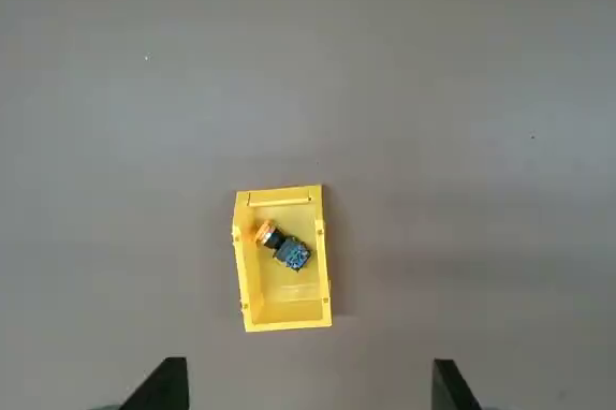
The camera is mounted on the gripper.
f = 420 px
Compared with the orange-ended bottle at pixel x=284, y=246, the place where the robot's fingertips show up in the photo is lower.
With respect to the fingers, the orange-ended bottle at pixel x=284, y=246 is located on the left.
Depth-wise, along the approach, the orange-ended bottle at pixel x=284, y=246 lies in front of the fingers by 16.4 inches.
